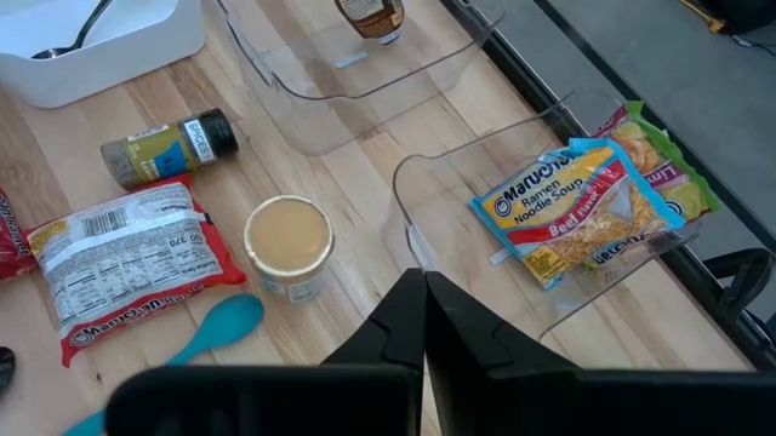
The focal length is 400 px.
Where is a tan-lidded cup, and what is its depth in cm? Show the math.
Position in the image: (297, 284)
Edge pixels: (255, 267), (330, 227)
Span in pixels = sqrt((330 - 255)**2 + (267 - 227)**2) = 85 px
Actual span ~ 5.5 cm
Distance = focal length * actual span / span in pixels = 400 * 5.5 / 85 = 25.9 cm
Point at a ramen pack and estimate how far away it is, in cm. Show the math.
Position in the image: (577, 204)
Edge pixels: (547, 153), (597, 250)
Span in pixels = sqrt((597 - 547)**2 + (250 - 153)**2) = 109 px
Actual span ~ 9.8 cm
Distance = focal length * actual span / span in pixels = 400 * 9.8 / 109 = 36.0 cm
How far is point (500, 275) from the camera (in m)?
0.41
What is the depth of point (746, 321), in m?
0.42
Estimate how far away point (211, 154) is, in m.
0.36
